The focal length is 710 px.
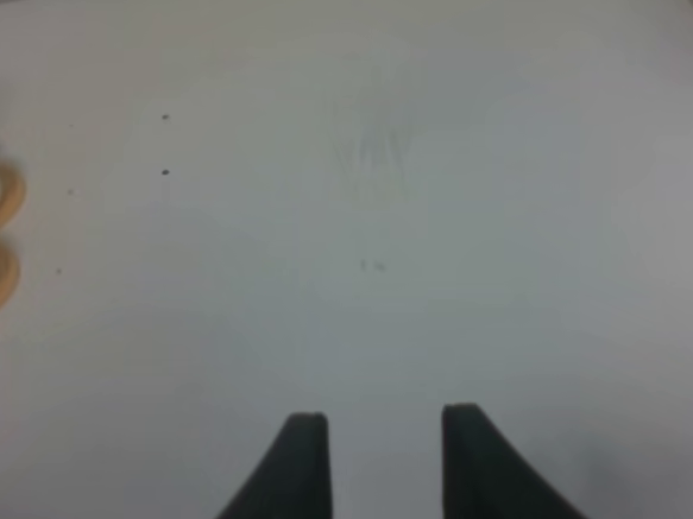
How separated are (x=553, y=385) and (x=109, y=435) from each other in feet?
0.725

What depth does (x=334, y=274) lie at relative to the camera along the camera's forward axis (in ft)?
1.341

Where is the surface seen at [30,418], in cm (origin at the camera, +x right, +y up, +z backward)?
(-16.2, -8.2, -37.1)

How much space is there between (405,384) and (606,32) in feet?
1.033

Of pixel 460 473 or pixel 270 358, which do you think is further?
pixel 270 358

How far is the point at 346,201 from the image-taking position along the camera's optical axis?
1.454ft

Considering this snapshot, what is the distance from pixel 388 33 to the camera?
54.1 centimetres

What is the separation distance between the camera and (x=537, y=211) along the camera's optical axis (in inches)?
16.66

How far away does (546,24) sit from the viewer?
0.529m

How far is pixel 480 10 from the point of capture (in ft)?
1.796

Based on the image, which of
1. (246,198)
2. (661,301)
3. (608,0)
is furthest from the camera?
(608,0)

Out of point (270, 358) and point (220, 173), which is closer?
point (270, 358)

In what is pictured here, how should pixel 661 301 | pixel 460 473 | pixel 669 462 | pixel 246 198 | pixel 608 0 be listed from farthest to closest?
1. pixel 608 0
2. pixel 246 198
3. pixel 661 301
4. pixel 669 462
5. pixel 460 473

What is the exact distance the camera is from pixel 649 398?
1.132 ft

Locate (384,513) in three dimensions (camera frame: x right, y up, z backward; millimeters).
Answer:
(17, -114, -323)

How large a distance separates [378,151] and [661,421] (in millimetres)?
233

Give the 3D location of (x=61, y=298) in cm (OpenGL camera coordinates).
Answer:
(-16.4, -2.3, -41.6)

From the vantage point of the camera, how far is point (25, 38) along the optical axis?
0.584m

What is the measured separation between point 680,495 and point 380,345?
0.153 metres

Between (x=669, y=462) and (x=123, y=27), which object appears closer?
(x=669, y=462)

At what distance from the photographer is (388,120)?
484 mm

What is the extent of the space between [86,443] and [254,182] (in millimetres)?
188

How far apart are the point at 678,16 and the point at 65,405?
48.2 centimetres
